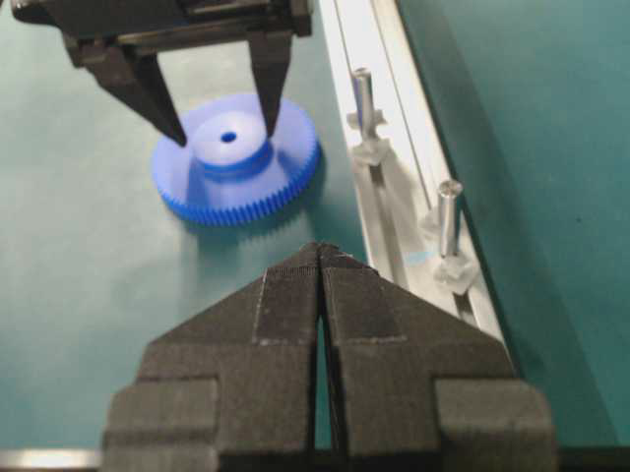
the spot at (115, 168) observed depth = 48.8 centimetres
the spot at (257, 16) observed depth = 33.9 centimetres
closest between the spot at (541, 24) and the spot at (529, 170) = the spot at (529, 170)
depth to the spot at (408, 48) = 49.2 centimetres
